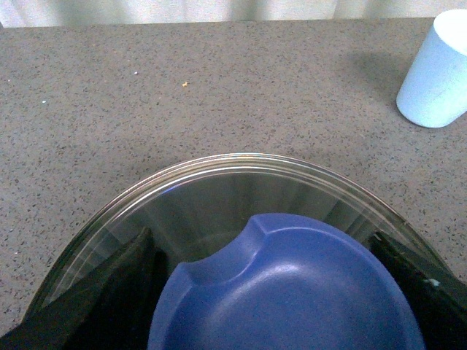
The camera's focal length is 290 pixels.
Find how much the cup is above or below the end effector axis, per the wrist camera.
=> Up: 2.6 centimeters.
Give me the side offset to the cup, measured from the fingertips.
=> Right: 16.4 centimeters.
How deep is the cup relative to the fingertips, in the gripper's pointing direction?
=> 17.6 centimeters.
